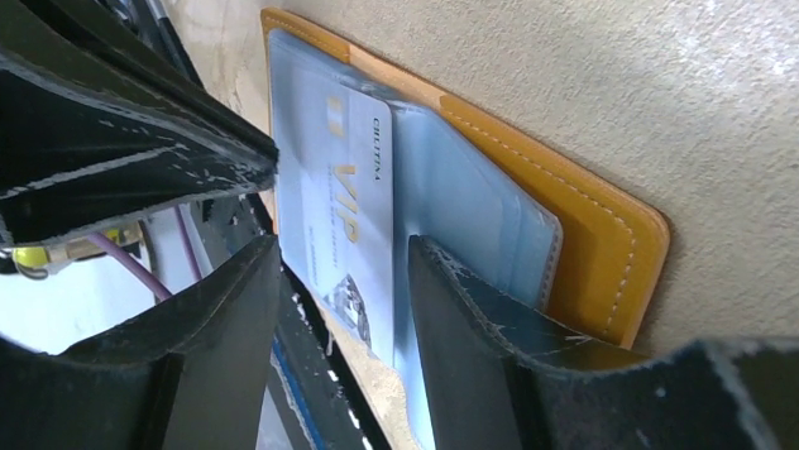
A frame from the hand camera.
Q1. Figure out whether the leather cover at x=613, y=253 lies left or right of the hand. Tell me briefly.
A1. Confirmed: right.

Q2. What forward distance along the gripper's pointing direction separates the fingertips from the white credit card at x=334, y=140? Use m. Tell me briefly.
A2. Approximately 0.036 m.

Q3. Find the left/right offset of the white credit card relative to the tips of the gripper. Use m. Tell me briefly.
A3. 0.003 m to the left or so.

